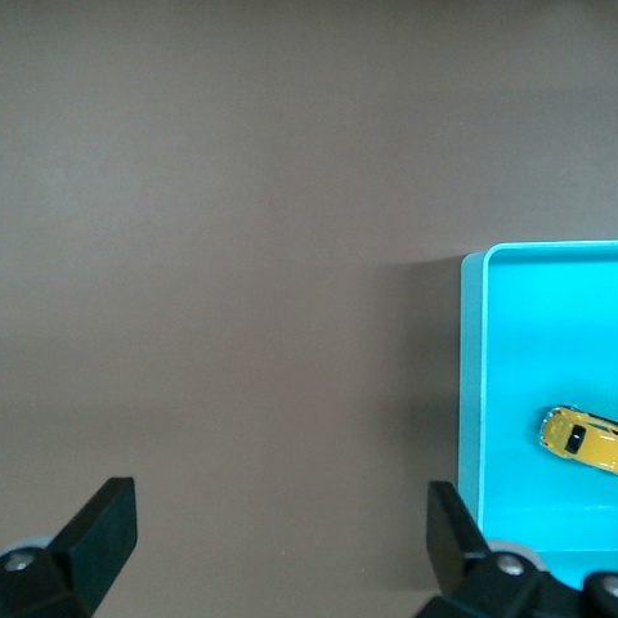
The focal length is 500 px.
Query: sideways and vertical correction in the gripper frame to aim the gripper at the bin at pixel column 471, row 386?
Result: right 13.7cm, down 2.9cm
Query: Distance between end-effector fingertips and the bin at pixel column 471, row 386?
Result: 27.4cm
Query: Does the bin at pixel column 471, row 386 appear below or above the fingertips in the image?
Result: above
